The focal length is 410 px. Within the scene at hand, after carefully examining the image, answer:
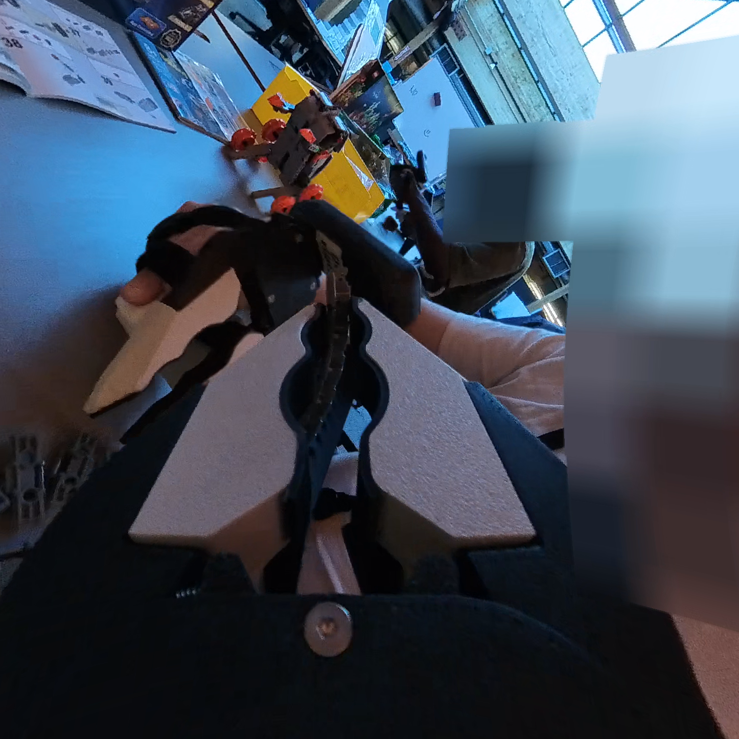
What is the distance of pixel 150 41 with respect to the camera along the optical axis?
0.487 metres

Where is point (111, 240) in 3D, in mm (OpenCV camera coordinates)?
(-188, -96, 283)

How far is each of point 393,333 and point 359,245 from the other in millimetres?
139

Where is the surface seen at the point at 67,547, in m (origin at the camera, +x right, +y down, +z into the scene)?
(-0.046, 0.027, 0.062)

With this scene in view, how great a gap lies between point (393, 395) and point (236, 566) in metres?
0.047

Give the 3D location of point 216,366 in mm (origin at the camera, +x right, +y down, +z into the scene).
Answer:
(-92, -3, 243)

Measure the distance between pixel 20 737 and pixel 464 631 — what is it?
0.049 metres

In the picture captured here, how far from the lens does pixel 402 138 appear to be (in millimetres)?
3880

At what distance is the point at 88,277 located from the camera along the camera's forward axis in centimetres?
25.2

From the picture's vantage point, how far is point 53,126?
283mm

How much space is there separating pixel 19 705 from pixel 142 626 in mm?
13

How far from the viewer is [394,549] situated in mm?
79

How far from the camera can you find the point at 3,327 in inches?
7.68

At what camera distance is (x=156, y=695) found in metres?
0.046

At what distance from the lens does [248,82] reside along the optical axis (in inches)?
32.16

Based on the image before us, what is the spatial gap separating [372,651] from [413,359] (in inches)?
2.56

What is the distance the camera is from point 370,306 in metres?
0.125
